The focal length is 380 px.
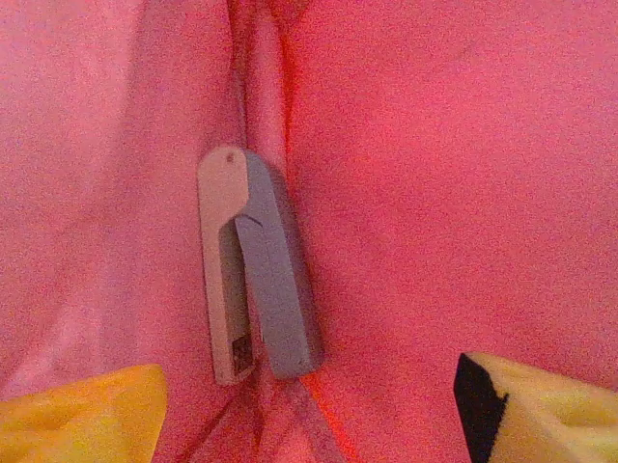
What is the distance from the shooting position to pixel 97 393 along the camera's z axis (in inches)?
3.07

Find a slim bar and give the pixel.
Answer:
(255, 264)

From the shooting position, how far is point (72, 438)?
64mm

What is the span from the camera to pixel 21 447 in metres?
0.060

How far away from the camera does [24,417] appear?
72 millimetres
